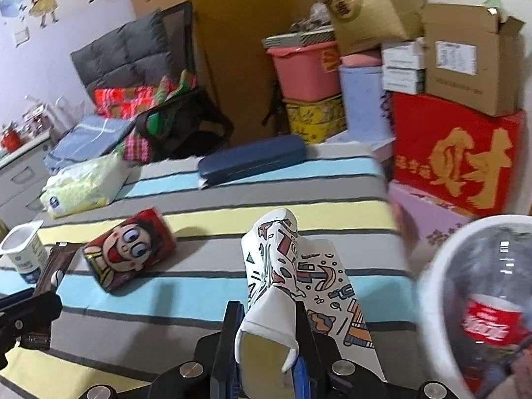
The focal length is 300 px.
**Please give distance of the red can at pixel (133,246) from the dark blue case at pixel (274,153).
(A) 21.6 centimetres
(B) 34.9 centimetres**
A

**How far away from the viewer does the dark blue case sit?
(A) 18.2 centimetres
(B) 79.5 centimetres
(C) 8.7 centimetres
(D) 38.0 centimetres**
D

**Please tell me how long the dark blue case is.
(A) 6.7 centimetres
(B) 3.1 centimetres
(C) 14.5 centimetres
(D) 1.4 centimetres**
C

